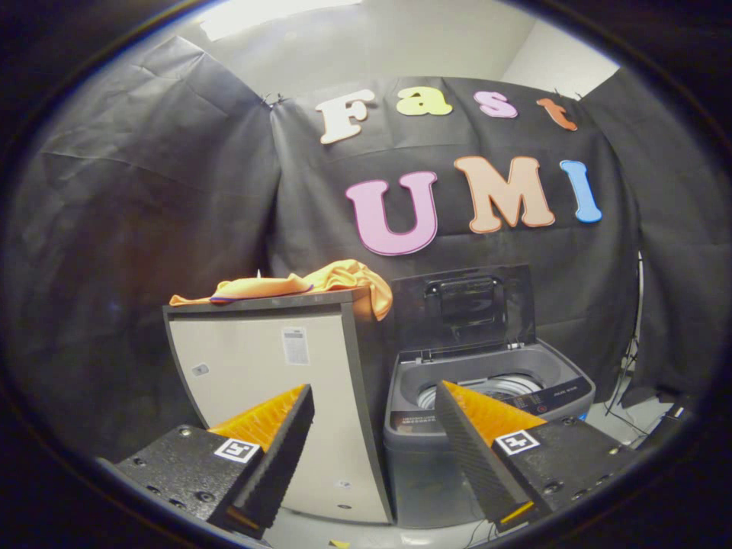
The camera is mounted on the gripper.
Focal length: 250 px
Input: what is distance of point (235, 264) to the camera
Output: about 72.8 centimetres
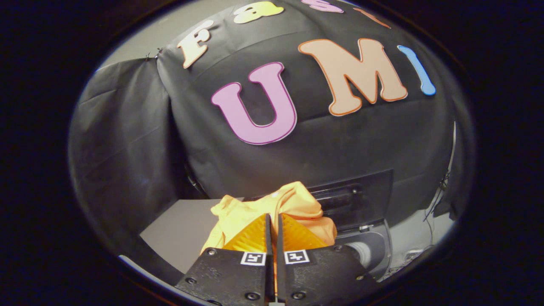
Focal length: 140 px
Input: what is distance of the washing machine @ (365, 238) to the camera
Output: about 28.6 centimetres
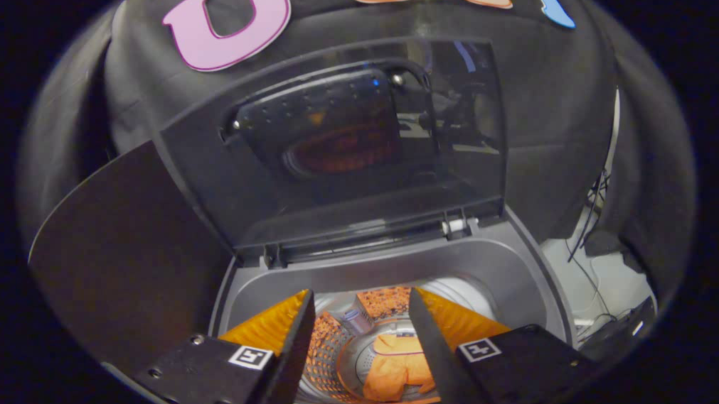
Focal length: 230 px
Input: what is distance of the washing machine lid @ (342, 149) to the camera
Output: about 19.7 centimetres
